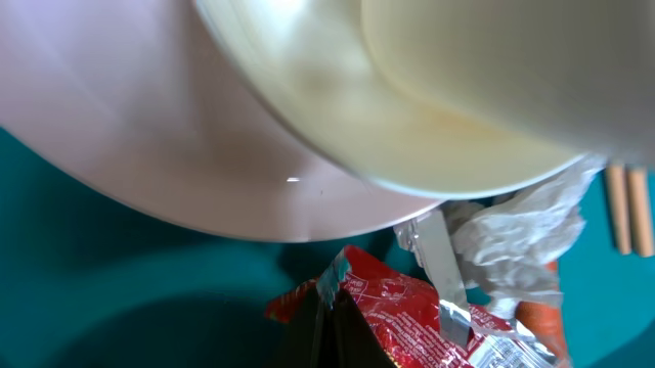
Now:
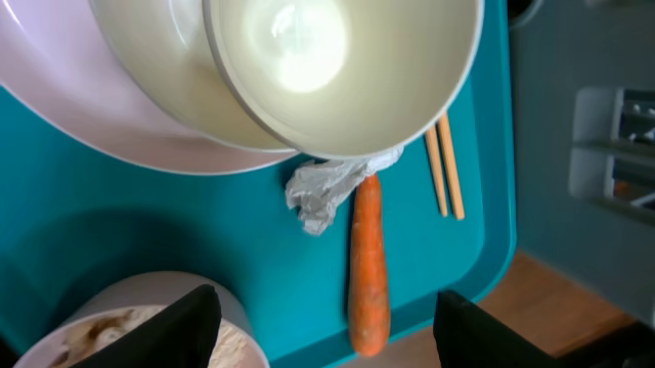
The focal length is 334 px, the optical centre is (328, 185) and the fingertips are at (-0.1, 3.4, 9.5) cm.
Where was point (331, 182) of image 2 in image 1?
[536, 235]
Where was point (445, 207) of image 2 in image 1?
[626, 242]
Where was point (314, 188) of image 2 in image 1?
[513, 245]
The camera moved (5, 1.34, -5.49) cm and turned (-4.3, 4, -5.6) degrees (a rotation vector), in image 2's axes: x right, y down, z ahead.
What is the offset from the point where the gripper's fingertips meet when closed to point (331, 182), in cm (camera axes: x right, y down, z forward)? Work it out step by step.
Match in image 1: (536, 235)
Lens distortion: small
Without the rotation = (536, 235) rotated by (4.3, -4, 5.6) degrees = (499, 226)
Shift in x = 499 - 331 = 168 px
Pixels from centre = 499 - 328 = 171 px
Depth = (focal length × move right - pixels from centre × move ahead) / shift = (334 × 5 - 171 × (-5.49)) / 168 = (1670 - (-938.79)) / 168 = 2608.79 / 168 = 15.5 cm
Right of the camera = (x - centre x) × depth / focal length = (331 - 328) × 15.5 / 334 = 0.1 cm
Down from the camera = (y - centre y) × depth / focal length = (182 - 185) × 15.5 / 334 = -0.1 cm
Offset = (right, down, depth) - fingertips = (0.1, -0.1, 15.5) - (-0.1, 3.4, 9.5) = (0.2, -3.5, 6.0) cm
Between the fingers? no
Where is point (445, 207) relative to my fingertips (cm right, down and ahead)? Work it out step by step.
Match in image 1: (626, 242)
Lens distortion: small
Without the rotation = (626, 242) rotated by (4.3, -4, 5.6) degrees = (578, 240)
Shift in x = 578 - 445 = 133 px
Pixels from centre = 578 - 328 = 250 px
Depth = (focal length × move right - pixels from centre × move ahead) / shift = (334 × 5 - 250 × (-5.49)) / 133 = (1670 - (-1372.5)) / 133 = 3042.5 / 133 = 22.9 cm
Right of the camera = (x - centre x) × depth / focal length = (445 - 328) × 22.9 / 334 = 8.0 cm
Down from the camera = (y - centre y) × depth / focal length = (207 - 185) × 22.9 / 334 = 1.5 cm
Offset = (right, down, depth) - fingertips = (8.0, 1.5, 22.9) - (-0.1, 3.4, 9.5) = (8.1, -1.9, 13.4) cm
Between the fingers? no
